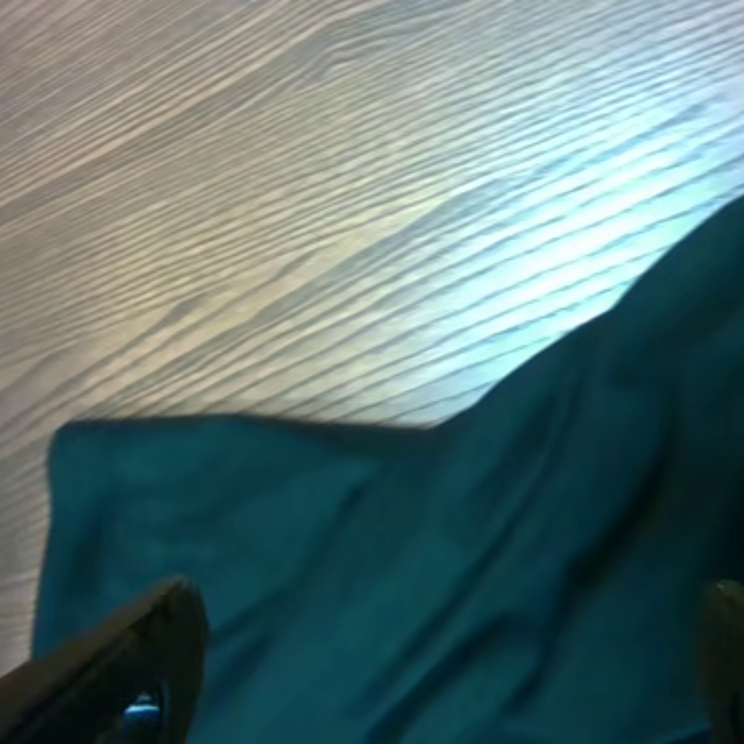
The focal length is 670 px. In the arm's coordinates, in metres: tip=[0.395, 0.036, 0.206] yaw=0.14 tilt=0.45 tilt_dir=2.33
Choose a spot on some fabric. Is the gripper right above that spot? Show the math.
Fabric: at (449, 571)
Going straight down, the gripper lands at: (577, 423)
Gap right in the picture ~ -0.058 m
Gap up in the picture ~ -0.072 m
Picture right, in the arm's axes = (cos(yaw), sin(yaw)) = (cos(0.14), sin(0.14)) = (0.990, 0.140)
Picture up, in the arm's axes = (-sin(yaw), cos(yaw)) = (-0.140, 0.990)
Move = gap right * picture right + gap up * picture up = -0.058 * (0.990, 0.140) + (-0.072) * (-0.140, 0.990) = (-0.047, -0.079) m
Target = tip + move = (0.395, 0.036) + (-0.047, -0.079) = (0.348, -0.043) m
Distance to move = sqrt((-0.047)**2 + (-0.079)**2) = 0.092 m
Lined up (within 0.02 m)? 0.092 >= 0.02, so no
